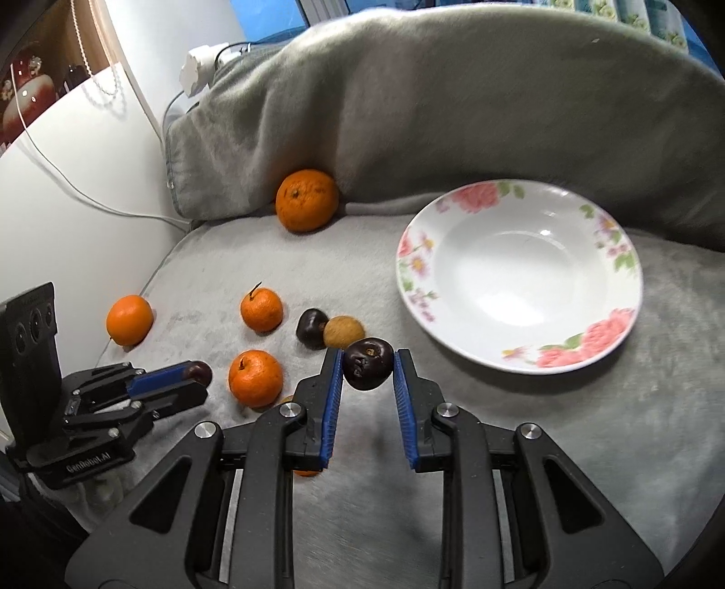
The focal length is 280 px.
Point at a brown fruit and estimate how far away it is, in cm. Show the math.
Position in the image: (342, 331)
Opposite edges: (323, 332), (365, 332)
Size in pixels = 365 − 323 = 42 px
True size ≈ 2.8 cm
Depth = focal length × true size / size in pixels = 280 × 2.8 / 42 = 18.7 cm
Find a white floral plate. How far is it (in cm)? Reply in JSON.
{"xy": [589, 349], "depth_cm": 10.8}
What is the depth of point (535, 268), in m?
0.18
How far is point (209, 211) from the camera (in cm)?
38.7
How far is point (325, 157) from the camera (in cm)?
28.0
